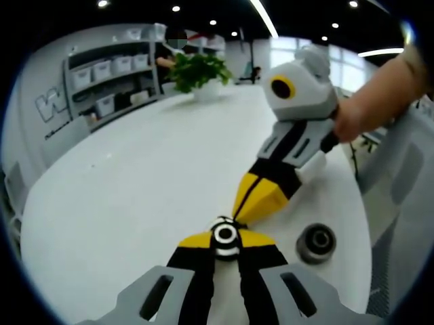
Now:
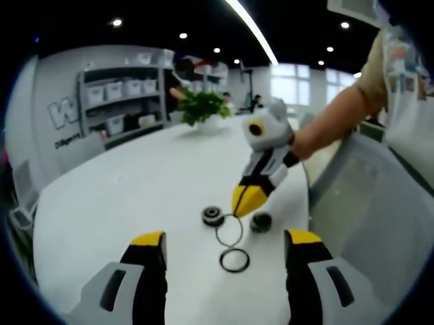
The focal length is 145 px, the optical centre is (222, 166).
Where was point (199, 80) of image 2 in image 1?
[193, 52]
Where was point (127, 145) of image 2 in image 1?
[113, 124]
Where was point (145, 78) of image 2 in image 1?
[136, 53]
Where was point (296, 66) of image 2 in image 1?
[298, 40]
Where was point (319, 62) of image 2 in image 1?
[322, 38]
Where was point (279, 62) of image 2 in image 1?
[280, 35]
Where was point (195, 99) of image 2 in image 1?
[189, 62]
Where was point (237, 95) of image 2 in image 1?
[236, 67]
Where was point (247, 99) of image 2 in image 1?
[247, 69]
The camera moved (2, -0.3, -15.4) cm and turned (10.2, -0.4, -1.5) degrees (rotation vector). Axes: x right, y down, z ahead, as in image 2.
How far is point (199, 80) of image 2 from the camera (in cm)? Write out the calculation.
Match in image 1: (193, 52)
Lens distortion: too large to triangulate
Depth: about 328.7 cm
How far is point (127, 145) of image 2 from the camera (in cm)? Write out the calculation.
Match in image 1: (113, 124)
Lens distortion: too large to triangulate
Depth: about 87.2 cm
